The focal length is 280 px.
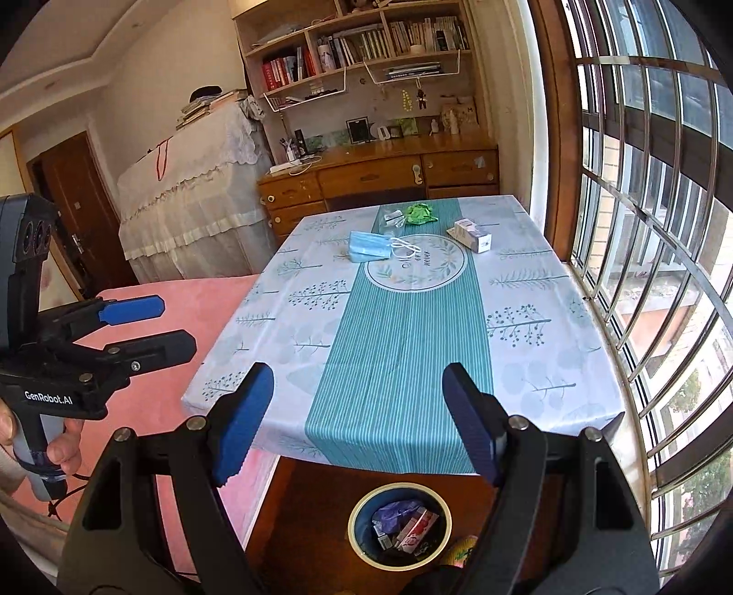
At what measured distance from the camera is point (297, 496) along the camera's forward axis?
76.7 cm

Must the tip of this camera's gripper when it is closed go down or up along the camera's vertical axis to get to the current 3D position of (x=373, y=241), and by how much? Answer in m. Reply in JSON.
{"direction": "up", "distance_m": 0.130}

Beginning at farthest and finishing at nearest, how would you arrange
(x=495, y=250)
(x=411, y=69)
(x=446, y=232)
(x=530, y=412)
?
(x=411, y=69), (x=446, y=232), (x=495, y=250), (x=530, y=412)

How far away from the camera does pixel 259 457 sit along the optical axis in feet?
1.808

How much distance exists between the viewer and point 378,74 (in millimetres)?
1096

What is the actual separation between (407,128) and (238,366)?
1.549 metres

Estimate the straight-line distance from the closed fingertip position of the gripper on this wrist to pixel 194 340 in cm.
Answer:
9.1

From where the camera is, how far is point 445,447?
0.273m

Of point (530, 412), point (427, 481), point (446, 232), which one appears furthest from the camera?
point (427, 481)

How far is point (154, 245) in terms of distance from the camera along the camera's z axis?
64.28 inches

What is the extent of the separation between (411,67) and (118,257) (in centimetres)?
269.2

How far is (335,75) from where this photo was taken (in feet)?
3.909

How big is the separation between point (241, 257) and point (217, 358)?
121.3cm

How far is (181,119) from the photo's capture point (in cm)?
136.6

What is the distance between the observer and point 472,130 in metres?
1.260

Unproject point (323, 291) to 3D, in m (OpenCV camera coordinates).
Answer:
(-0.067, 0.008, 0.539)

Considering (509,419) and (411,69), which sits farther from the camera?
(411,69)

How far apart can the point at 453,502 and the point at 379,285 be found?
0.728 metres

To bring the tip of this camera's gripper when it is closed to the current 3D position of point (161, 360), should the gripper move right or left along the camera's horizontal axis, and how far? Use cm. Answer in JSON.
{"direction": "left", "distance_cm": 10.4}

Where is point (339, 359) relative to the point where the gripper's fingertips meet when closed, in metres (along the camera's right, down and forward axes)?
(-0.028, 0.067, 0.270)

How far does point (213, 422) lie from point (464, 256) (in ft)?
1.736

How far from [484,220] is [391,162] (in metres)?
0.668

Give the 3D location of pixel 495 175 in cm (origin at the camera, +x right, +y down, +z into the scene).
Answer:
(60.0, -49.0, 106.0)

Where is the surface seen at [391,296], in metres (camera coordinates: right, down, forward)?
(0.057, 0.015, 0.482)

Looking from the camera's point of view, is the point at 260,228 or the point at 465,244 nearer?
the point at 465,244

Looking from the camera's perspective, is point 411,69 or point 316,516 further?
point 411,69

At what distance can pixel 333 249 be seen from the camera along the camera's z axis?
0.667 m
